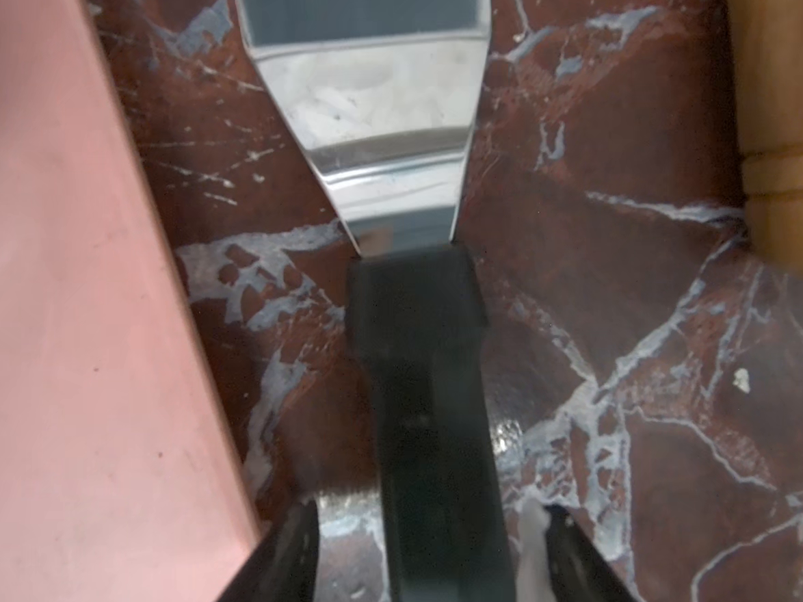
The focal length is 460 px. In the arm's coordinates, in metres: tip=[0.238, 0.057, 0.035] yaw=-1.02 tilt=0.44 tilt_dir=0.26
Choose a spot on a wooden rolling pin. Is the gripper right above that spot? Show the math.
Wooden rolling pin: at (796, 59)
Spot straight below the gripper: (410, 456)
Offset right in the picture ≈ 0.090 m
Offset up in the picture ≈ 0.095 m
Picture right, in the arm's axes = (cos(yaw), sin(yaw)) = (cos(-1.02), sin(-1.02)) = (0.523, -0.852)
Picture up, in the arm's axes = (-sin(yaw), cos(yaw)) = (0.852, 0.523)
Move = offset right × picture right + offset up × picture up = 0.090 × (0.523, -0.852) + 0.095 × (0.852, 0.523) = (0.128, -0.027) m
Goal = tip + move = (0.238, 0.057) + (0.128, -0.027) = (0.366, 0.030) m
Distance to move = √(0.128² + (-0.027)²) = 0.131 m
Lined up (within 0.02 m)? 0.131 ≥ 0.02, so no
